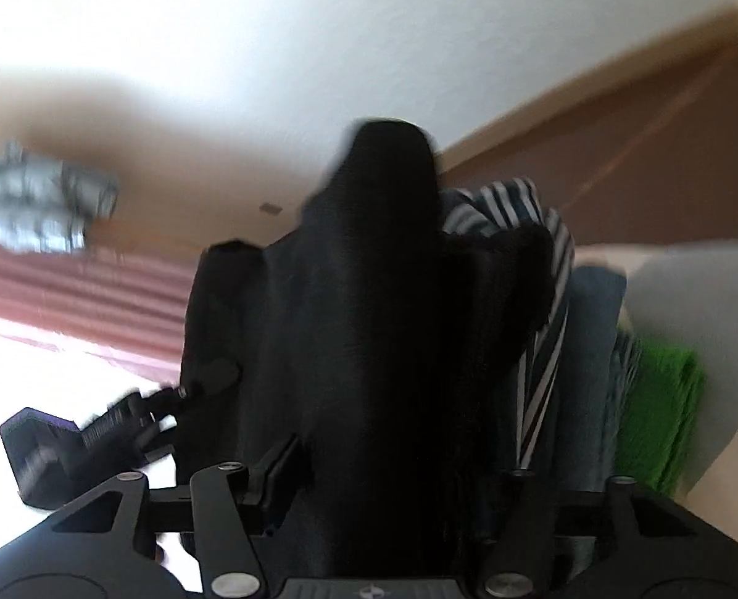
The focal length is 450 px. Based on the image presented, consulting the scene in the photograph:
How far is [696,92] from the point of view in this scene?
0.749m

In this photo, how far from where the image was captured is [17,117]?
128.1cm

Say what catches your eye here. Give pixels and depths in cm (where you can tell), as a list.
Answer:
- green towel (659, 416)
- black garment (372, 311): 9.6 cm

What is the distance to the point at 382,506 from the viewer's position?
92 millimetres

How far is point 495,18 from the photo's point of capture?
891 mm

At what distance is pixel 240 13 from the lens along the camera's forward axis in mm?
962

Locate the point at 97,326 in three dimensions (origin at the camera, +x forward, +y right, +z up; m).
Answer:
(1.597, -1.075, -0.081)

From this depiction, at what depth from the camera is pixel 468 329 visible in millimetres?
100

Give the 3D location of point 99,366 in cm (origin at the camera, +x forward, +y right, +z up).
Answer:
(171.9, -115.6, -26.2)

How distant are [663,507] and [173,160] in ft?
5.909

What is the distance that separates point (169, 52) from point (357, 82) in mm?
546

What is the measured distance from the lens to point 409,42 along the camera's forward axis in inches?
40.10

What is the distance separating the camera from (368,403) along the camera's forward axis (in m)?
0.093

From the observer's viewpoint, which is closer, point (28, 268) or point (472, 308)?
point (472, 308)

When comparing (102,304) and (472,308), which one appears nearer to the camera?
(472,308)

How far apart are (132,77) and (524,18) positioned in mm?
1113

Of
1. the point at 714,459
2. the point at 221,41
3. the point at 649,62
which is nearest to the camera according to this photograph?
the point at 714,459

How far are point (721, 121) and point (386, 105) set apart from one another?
893 millimetres
